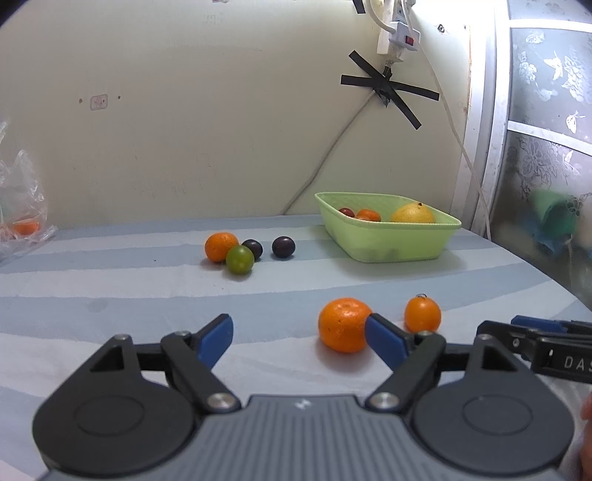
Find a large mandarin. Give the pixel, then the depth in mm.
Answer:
[342,324], 171 mm

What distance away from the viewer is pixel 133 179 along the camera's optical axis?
37.2 centimetres

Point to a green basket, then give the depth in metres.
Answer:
(389, 242), 0.294 metres

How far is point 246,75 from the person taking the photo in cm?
35.7

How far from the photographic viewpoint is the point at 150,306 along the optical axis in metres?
0.206

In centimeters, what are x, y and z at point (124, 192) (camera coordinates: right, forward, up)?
(-29.1, 37.5, 10.1)

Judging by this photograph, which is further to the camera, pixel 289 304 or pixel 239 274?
pixel 239 274

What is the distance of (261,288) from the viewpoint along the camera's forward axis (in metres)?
0.250

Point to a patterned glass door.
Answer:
(548, 148)

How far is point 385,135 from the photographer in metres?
0.469

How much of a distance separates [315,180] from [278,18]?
0.299 metres

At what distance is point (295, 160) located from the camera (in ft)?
1.457

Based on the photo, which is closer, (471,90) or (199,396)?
(199,396)

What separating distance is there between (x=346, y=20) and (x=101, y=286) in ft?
1.755

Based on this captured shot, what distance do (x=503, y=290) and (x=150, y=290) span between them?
0.383 metres

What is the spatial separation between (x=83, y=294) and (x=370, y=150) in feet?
1.613

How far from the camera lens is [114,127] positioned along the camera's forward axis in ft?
1.060

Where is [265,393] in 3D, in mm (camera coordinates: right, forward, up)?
(-22, 149, -83)

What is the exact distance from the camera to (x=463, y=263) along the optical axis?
326 millimetres

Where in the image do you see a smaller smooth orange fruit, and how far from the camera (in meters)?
[423,315], 0.192 meters

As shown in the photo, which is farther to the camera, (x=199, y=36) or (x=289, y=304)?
(x=199, y=36)
